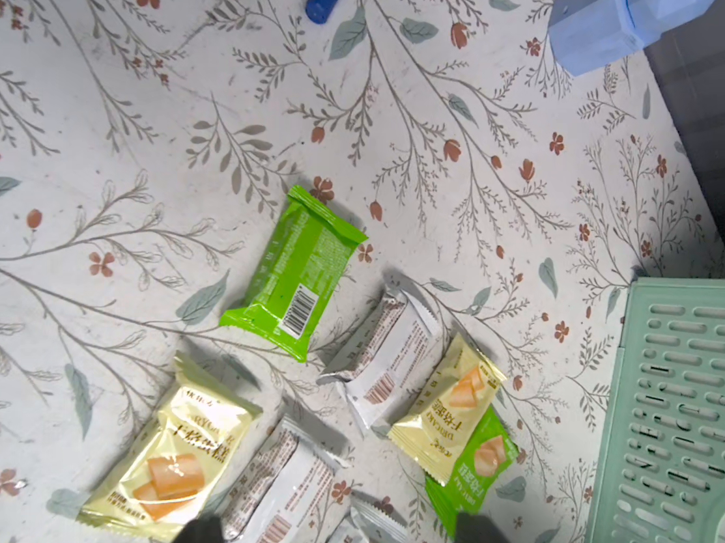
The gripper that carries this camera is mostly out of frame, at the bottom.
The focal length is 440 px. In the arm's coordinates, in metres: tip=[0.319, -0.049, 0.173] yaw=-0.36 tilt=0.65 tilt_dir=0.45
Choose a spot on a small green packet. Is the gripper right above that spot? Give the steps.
Small green packet: at (314, 240)
Going straight down, the gripper lands at: (204, 398)
Error right in the picture ≈ 0.062 m
Error up in the picture ≈ 0.076 m
Picture right, in the arm's axes = (cos(yaw), sin(yaw)) = (cos(-0.36), sin(-0.36)) = (0.936, -0.352)
Picture up, in the arm's axes = (-sin(yaw), cos(yaw)) = (0.352, 0.936)
Move = error right * picture right + error up * picture up = 0.062 * (0.936, -0.352) + 0.076 * (0.352, 0.936) = (0.085, 0.049) m
Goal = tip + move = (0.319, -0.049) + (0.085, 0.049) = (0.404, 0.000) m
Distance to move = sqrt(0.085^2 + 0.049^2) = 0.098 m
Lined up (within 0.02 m)? 0.098 >= 0.02, so no
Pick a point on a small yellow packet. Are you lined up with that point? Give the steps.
Small yellow packet: at (431, 433)
Going straight down, the gripper lands at: (204, 398)
Error right in the picture ≈ 0.144 m
Error up in the picture ≈ -0.038 m
Picture right, in the arm's axes = (cos(yaw), sin(yaw)) = (cos(-0.36), sin(-0.36)) = (0.936, -0.352)
Picture up, in the arm's axes = (-sin(yaw), cos(yaw)) = (0.352, 0.936)
Move = error right * picture right + error up * picture up = 0.144 * (0.936, -0.352) + (-0.038) * (0.352, 0.936) = (0.121, -0.086) m
Goal = tip + move = (0.319, -0.049) + (0.121, -0.086) = (0.440, -0.135) m
Distance to move = sqrt(0.121^2 + (-0.086)^2) = 0.148 m
Lined up (within 0.02 m)? 0.148 >= 0.02, so no
